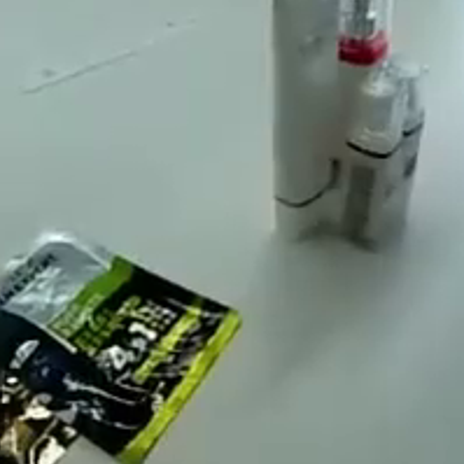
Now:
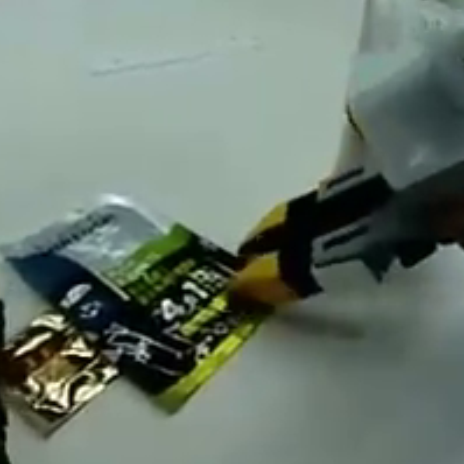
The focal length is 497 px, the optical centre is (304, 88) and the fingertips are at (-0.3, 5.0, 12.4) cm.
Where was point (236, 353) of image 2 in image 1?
[193, 396]
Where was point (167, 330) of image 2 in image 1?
[119, 380]
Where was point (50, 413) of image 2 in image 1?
out of view
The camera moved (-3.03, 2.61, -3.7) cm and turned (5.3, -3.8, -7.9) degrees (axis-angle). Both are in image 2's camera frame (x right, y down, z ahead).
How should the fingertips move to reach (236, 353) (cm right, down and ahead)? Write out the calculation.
In image 1: (193, 396)
Lens distortion: too large to triangulate
Depth by eye ≈ 24.5 cm
Right of the camera ≈ -3.7 cm
Down from the camera ≈ 14.7 cm
From the fingertips = (right, down, depth) - fingertips = (-3.7, 14.7, 24.5) - (-0.3, 5.0, 12.4) = (-3.4, 9.7, 12.1) cm
Between the fingers? no
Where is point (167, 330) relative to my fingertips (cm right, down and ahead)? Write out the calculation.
In image 1: (119, 380)
Lens distortion: too large to triangulate
Depth by eye ≈ 24.9 cm
Right of the camera ≈ -7.7 cm
Down from the camera ≈ 13.7 cm
From the fingertips = (right, down, depth) - fingertips = (-7.7, 13.7, 24.9) - (-0.3, 5.0, 12.4) = (-7.4, 8.7, 12.5) cm
Between the fingers? no
